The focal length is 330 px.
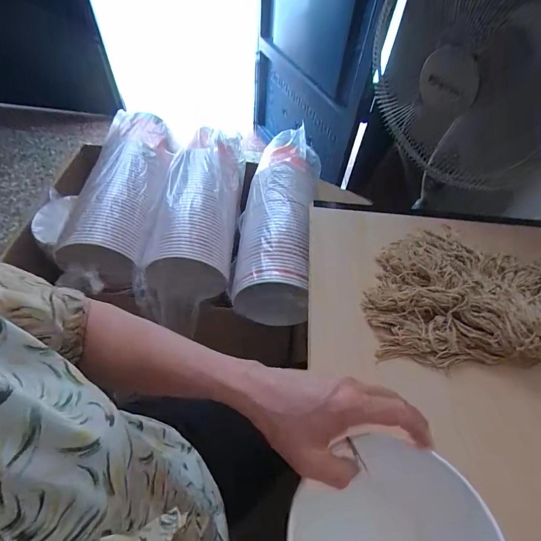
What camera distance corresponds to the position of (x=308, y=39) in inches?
73.19

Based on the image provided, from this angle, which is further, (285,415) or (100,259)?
(100,259)

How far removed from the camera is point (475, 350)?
0.490m

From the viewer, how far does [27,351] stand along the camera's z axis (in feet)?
0.743

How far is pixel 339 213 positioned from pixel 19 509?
0.604m

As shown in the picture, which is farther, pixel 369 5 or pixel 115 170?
pixel 369 5

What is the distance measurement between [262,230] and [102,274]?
0.340 metres

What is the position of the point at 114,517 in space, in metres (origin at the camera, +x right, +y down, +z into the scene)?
(-0.100, 0.159, 0.215)

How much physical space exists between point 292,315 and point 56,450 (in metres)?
0.524

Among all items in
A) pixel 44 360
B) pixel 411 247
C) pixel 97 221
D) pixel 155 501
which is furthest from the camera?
pixel 97 221

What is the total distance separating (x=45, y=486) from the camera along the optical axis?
18.2 centimetres

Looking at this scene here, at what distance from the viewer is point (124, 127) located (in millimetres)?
897

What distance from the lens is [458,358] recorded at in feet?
1.604

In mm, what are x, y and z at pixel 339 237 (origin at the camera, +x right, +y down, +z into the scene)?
(130, -61, 626)

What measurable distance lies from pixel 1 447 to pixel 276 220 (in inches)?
22.46

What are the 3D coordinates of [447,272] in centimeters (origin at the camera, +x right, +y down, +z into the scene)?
(29.0, 0.3, 54.9)

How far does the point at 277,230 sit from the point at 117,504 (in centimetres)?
51.9

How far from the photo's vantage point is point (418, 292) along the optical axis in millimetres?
522

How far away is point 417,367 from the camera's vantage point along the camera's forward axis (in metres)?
0.482

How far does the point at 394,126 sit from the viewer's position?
124.8cm

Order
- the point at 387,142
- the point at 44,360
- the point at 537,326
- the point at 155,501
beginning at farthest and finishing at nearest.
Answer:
the point at 387,142, the point at 537,326, the point at 155,501, the point at 44,360

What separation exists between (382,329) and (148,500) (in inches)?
14.43
